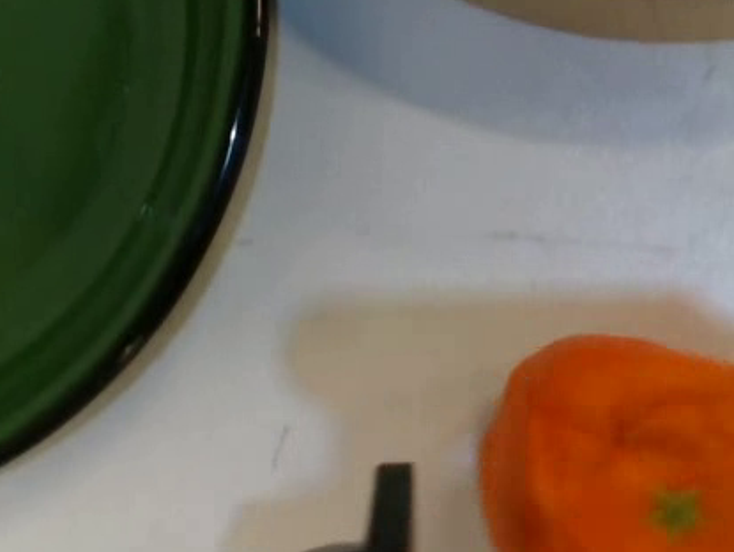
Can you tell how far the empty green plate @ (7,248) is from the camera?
25.2 cm.
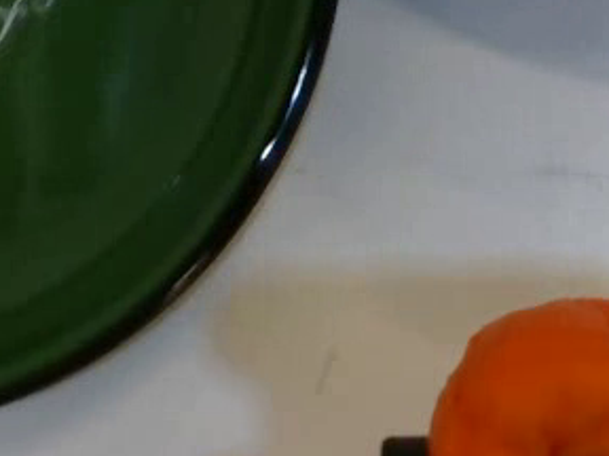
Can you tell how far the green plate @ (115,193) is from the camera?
29.6 cm.
